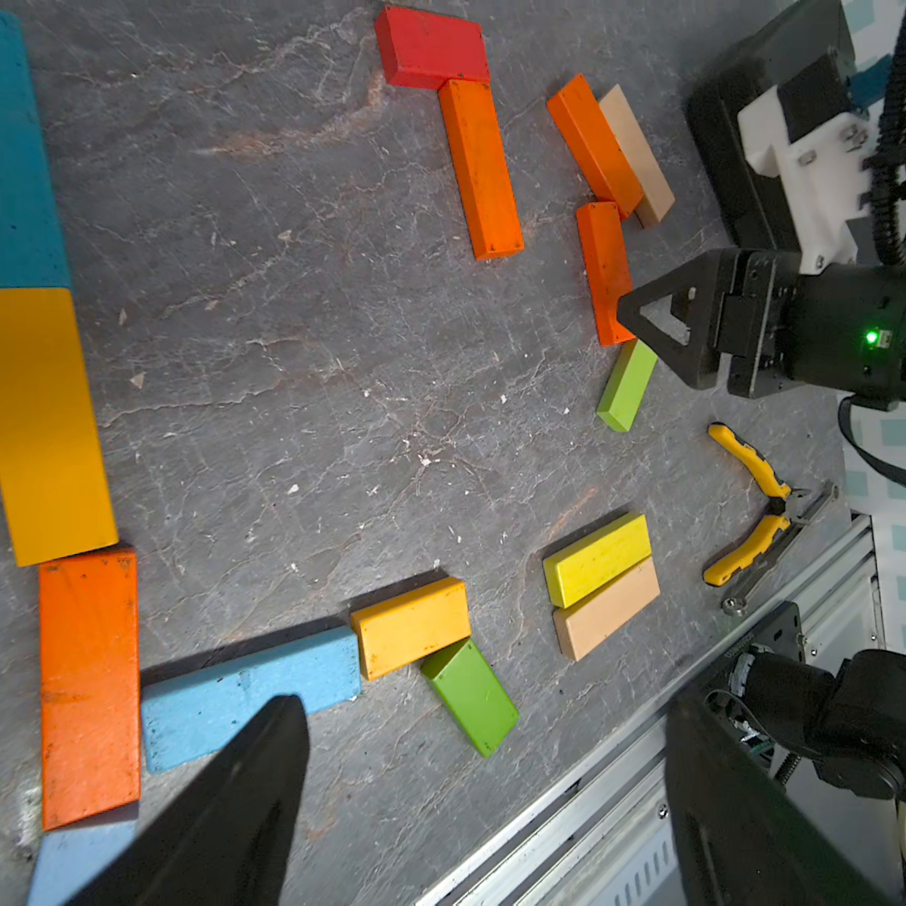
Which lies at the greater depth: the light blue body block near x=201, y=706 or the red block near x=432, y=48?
The red block
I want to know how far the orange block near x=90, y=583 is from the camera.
0.185m
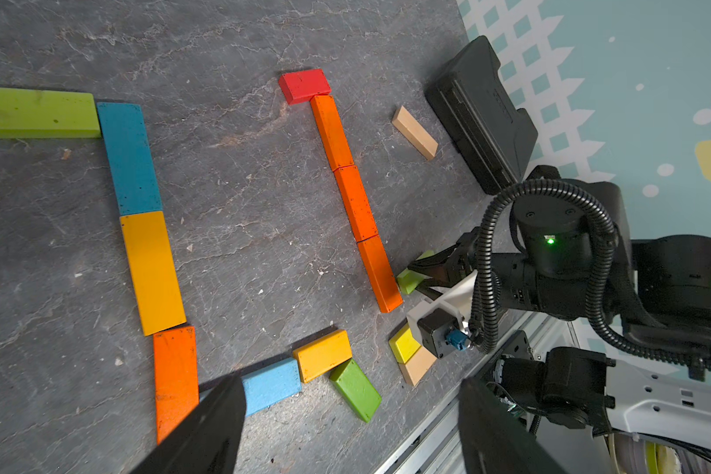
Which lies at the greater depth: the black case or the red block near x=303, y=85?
The black case
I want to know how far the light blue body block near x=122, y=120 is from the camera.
0.243m
